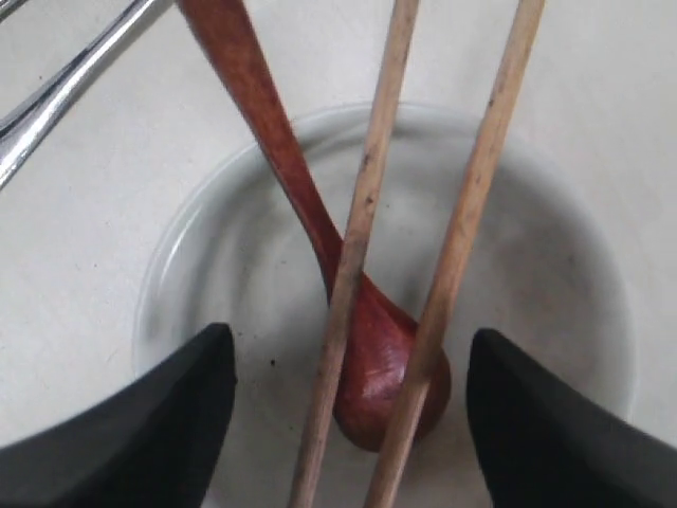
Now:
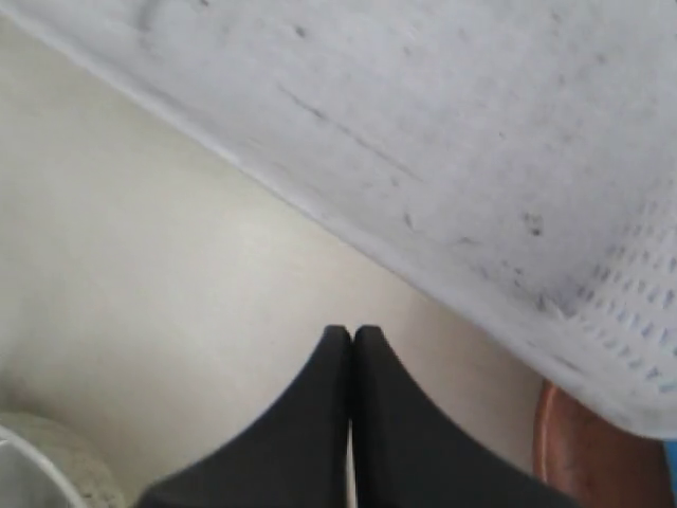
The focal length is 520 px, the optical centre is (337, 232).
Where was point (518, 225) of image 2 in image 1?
out of view
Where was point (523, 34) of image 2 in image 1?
out of view
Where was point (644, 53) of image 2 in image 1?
out of view
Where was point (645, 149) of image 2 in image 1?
out of view
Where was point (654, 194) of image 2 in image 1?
out of view
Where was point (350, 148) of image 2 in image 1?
out of view
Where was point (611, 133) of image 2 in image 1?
out of view
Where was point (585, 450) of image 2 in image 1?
out of view
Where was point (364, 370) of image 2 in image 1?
on the gripper
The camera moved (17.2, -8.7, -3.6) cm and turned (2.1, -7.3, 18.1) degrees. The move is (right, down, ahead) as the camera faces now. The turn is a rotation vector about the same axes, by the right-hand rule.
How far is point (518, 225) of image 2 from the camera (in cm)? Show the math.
Match in image 1: out of view, so can't triangulate
Estimated depth ≈ 19.6 cm
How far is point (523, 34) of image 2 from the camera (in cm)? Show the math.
Match in image 1: out of view, so can't triangulate
Estimated depth ≈ 19.3 cm
